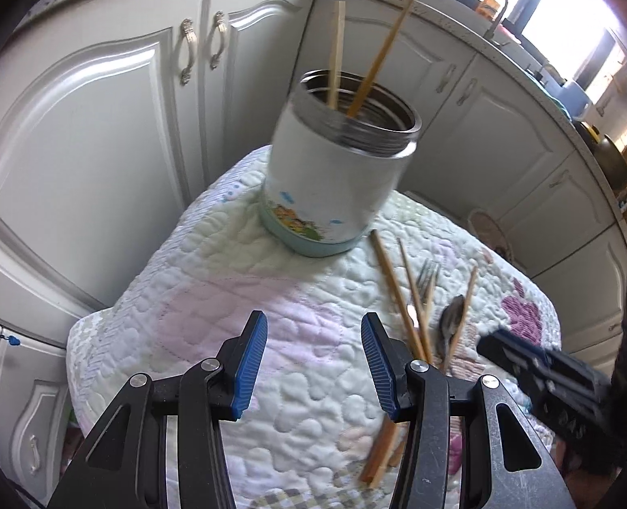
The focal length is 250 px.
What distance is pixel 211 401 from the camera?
6.4 centimetres

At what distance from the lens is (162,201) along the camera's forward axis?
0.386m

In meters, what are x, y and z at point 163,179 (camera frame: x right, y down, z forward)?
(-0.256, -0.129, 0.358)

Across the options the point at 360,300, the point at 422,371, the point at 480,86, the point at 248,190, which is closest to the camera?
the point at 422,371

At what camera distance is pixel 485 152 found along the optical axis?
2.025ft

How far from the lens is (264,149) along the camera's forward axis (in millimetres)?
273

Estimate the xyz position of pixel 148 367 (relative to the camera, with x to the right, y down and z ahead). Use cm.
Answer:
(-11.9, 8.1, 13.8)

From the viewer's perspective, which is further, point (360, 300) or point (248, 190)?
point (248, 190)

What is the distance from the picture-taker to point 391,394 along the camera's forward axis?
6.5cm

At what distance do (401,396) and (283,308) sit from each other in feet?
0.439

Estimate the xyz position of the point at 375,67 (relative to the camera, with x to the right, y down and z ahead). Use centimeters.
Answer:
(4.5, -13.6, 14.0)

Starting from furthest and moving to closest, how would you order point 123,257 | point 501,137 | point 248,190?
point 501,137 > point 123,257 > point 248,190

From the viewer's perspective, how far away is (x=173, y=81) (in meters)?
0.249

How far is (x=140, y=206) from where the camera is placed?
12.83 inches

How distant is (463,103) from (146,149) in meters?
0.774

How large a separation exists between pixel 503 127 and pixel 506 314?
62.7cm

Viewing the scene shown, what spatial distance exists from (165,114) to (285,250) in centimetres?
28.8

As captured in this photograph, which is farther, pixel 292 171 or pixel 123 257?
pixel 123 257

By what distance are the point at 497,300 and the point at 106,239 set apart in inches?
21.25

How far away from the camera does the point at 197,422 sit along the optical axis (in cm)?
5.2

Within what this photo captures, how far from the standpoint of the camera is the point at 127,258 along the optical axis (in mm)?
337

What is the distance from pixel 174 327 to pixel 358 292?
0.498 ft
